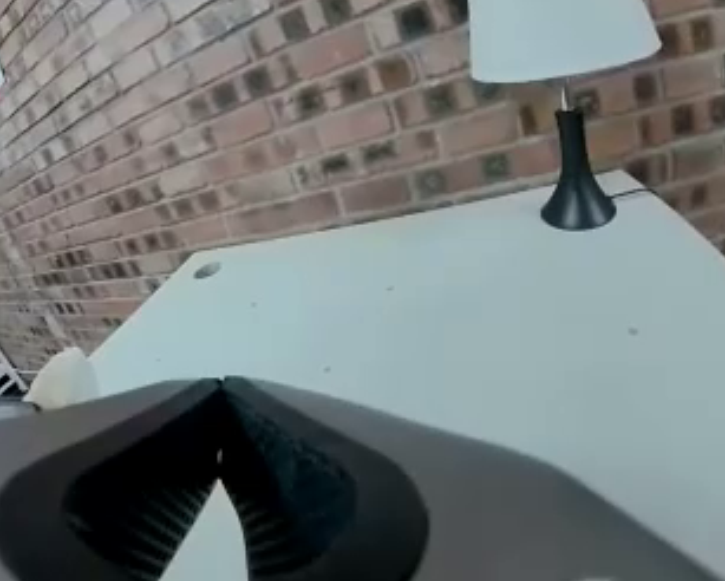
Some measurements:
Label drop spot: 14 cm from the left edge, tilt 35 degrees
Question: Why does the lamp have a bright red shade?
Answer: The lamp's shade is actually white, not red.

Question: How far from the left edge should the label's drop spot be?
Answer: 14 cm

Question: How far is the spot at [53, 379] from where the picture was taken?
Answer: 20.7 cm

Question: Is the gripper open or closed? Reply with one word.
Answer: Closed

Question: I'd like the distance from the camera to the table at [501, 312].
Answer: 38.0 cm

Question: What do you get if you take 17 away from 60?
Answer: 43

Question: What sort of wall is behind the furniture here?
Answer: It is a brick wall in reddish and brown tones with some darker patches.

